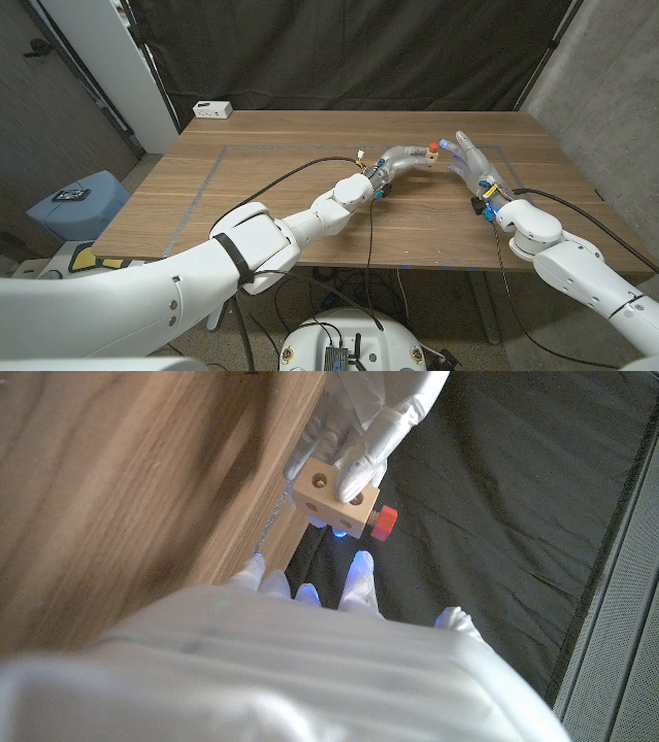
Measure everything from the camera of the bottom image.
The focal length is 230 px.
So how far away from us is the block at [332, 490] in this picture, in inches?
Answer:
7.3
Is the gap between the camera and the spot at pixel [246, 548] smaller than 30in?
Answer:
Yes.
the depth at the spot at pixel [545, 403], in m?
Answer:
0.719
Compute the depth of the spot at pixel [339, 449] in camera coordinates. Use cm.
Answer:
20.7
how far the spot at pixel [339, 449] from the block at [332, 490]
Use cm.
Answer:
4.5
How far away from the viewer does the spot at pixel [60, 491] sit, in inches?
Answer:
4.7
